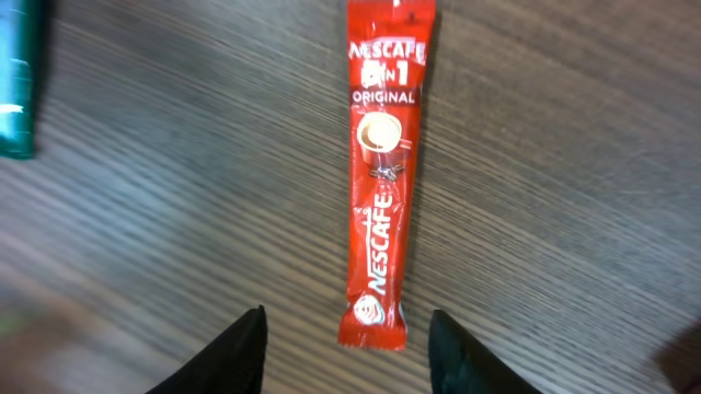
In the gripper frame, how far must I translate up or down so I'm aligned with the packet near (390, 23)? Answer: Up: 7.5 cm.
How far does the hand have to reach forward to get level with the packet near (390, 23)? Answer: Around 7.7 cm.
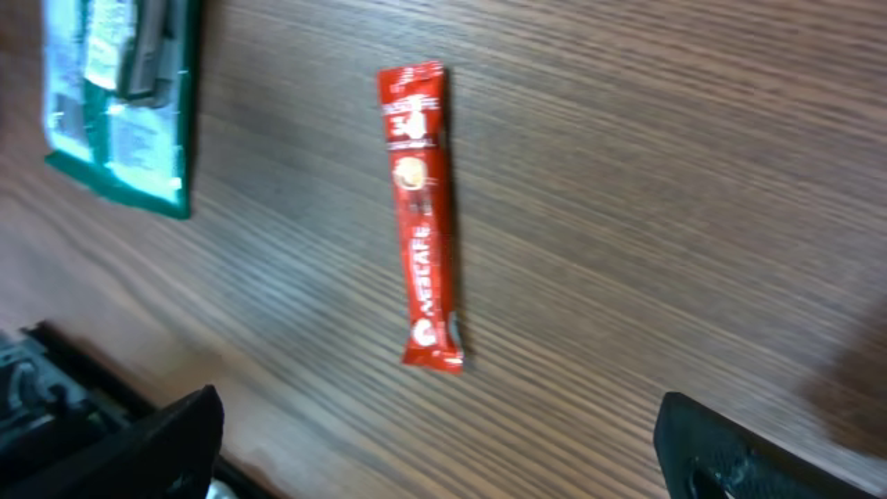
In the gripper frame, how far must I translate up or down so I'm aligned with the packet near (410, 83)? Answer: Up: 5.4 cm.
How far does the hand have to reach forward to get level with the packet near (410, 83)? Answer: Around 15.0 cm.
